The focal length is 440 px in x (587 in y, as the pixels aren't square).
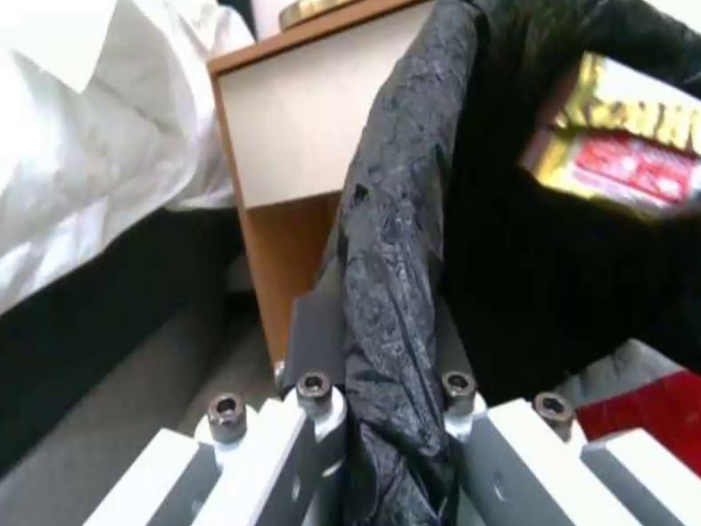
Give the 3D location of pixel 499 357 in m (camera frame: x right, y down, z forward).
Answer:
(0.076, 0.036, 0.228)

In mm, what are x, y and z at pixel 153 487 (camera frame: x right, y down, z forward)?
(-34, 29, 71)

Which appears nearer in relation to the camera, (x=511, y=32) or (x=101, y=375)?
(x=511, y=32)

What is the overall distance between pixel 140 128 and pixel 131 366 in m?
0.281

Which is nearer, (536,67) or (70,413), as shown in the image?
(536,67)

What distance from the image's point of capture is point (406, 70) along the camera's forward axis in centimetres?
12.9

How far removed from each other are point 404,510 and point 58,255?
0.444 meters

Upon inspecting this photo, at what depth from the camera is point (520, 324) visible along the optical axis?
0.225 metres

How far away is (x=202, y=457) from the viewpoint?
0.265ft

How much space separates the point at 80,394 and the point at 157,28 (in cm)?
32.7

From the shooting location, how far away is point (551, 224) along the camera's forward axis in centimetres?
20.6

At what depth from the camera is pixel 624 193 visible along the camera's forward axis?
14.3 centimetres

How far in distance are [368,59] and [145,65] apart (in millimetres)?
251

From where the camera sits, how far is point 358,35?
523mm

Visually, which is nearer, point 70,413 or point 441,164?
point 441,164

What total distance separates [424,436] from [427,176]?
0.051m

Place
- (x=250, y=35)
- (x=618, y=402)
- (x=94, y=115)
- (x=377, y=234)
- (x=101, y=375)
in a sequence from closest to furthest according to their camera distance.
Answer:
(x=377, y=234), (x=618, y=402), (x=94, y=115), (x=101, y=375), (x=250, y=35)

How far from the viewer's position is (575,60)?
0.539 ft

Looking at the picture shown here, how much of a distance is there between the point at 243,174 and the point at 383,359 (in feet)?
1.880

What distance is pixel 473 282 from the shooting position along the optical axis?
0.217m

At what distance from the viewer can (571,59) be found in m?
0.164

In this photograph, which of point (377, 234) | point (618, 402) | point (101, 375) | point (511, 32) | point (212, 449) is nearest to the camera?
point (212, 449)

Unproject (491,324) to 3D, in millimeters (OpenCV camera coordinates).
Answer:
(71, 24, 225)
